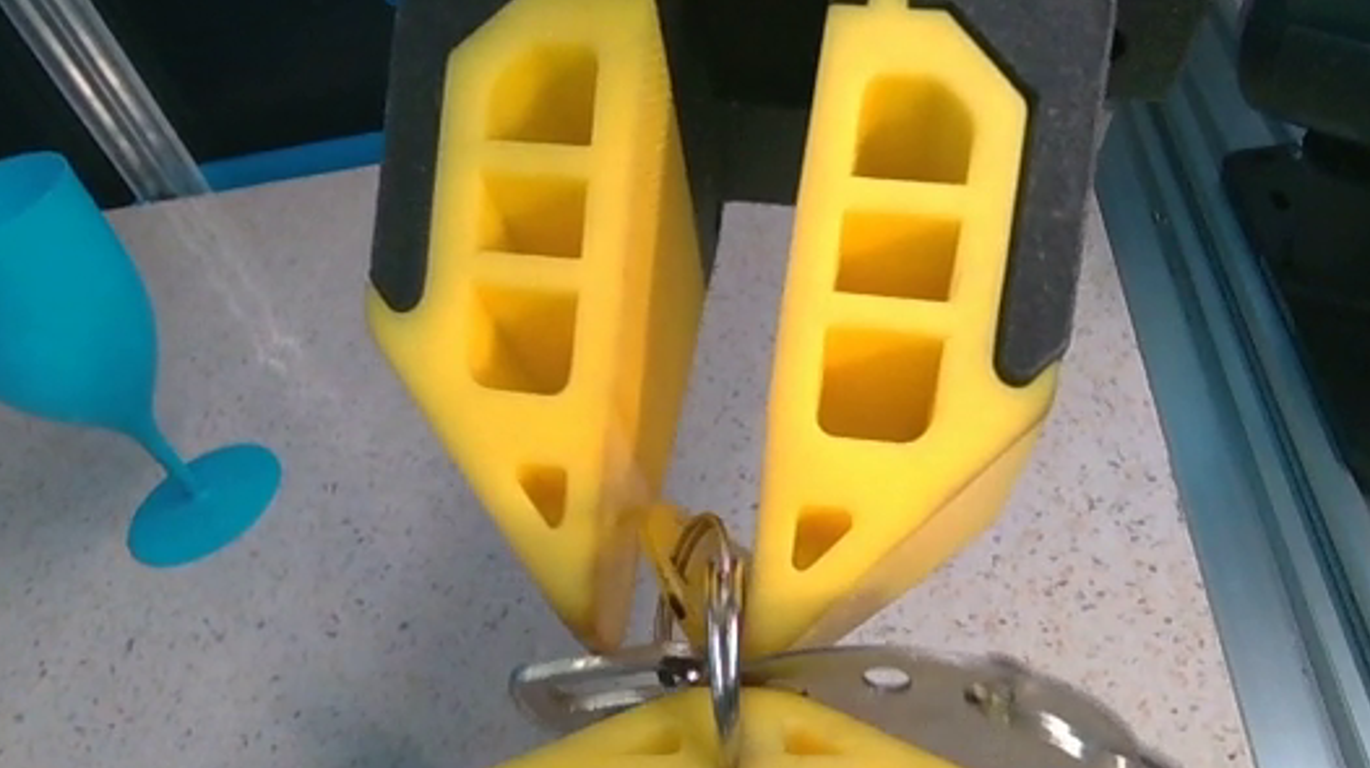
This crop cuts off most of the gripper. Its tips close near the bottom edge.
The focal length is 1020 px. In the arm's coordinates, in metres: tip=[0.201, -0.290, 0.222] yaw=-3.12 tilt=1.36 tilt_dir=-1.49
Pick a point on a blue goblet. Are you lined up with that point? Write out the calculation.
Blue goblet: pixel (16, 290)
Spot straight below the gripper: below the picture
Error right in the picture ≈ -0.280 m
Error up in the picture ≈ 0.243 m
Picture right, in the arm's axes = (cos(yaw), sin(yaw)) = (cos(-3.12), sin(-3.12)) = (-1.000, -0.022)
Picture up, in the arm's axes = (-sin(yaw), cos(yaw)) = (0.022, -1.000)
Move = error right * picture right + error up * picture up = -0.280 * (-1.000, -0.022) + 0.243 * (0.022, -1.000) = (0.285, -0.237) m
New position = tip + move = (0.201, -0.290) + (0.285, -0.237) = (0.486, -0.527) m
Distance to move = sqrt(0.285^2 + (-0.237)^2) = 0.371 m
Lined up (within 0.02 m)? 0.371 >= 0.02, so no
